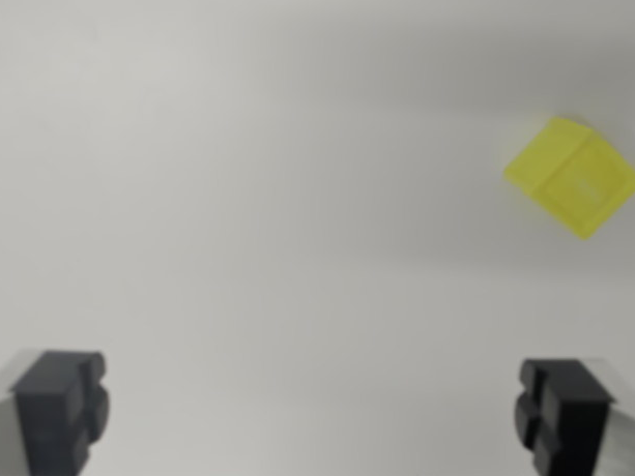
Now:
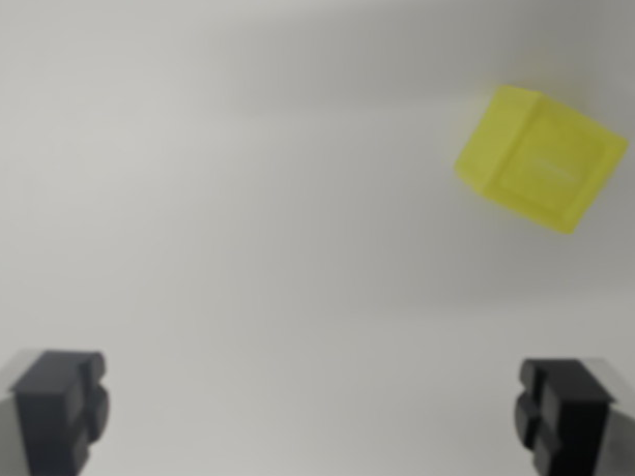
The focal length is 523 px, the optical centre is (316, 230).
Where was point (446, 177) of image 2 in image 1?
[495, 179]
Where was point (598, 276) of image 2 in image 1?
[588, 282]
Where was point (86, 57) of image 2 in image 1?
[240, 20]
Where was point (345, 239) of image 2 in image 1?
[403, 212]
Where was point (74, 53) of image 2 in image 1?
[231, 15]
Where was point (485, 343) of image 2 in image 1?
[490, 318]
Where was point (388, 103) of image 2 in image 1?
[466, 112]
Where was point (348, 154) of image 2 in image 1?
[424, 145]
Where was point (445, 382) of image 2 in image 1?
[451, 344]
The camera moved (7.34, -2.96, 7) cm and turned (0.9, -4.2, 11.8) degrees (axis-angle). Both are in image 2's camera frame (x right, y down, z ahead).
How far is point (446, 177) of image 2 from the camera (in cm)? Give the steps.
Match in image 1: (495, 179)
Lens distortion: small
Corrected for the turn = (495, 179) rotated by (-0.9, 4.2, -11.8) degrees = (524, 146)
Disparity in x = 524 - 446 = 78 px
Pixels from centre = 524 - 316 = 208 px
Depth = (focal length × move right - pixels from centre × move ahead) / disparity = (523 × 7.34 - 208 × 7) / 78 = (3838.82 - 1456) / 78 = 2382.82 / 78 = 30.5 cm
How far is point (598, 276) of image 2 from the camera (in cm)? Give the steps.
Match in image 1: (588, 282)
Lens distortion: small
Corrected for the turn = (588, 282) rotated by (-0.9, 4.2, -11.8) degrees = (645, 229)
Disparity in x = 645 - 598 = 47 px
Pixels from centre = 645 - 316 = 329 px
Depth = (focal length × move right - pixels from centre × move ahead) / disparity = (523 × 7.34 - 329 × 7) / 47 = (3838.82 - 2303) / 47 = 1535.82 / 47 = 32.7 cm
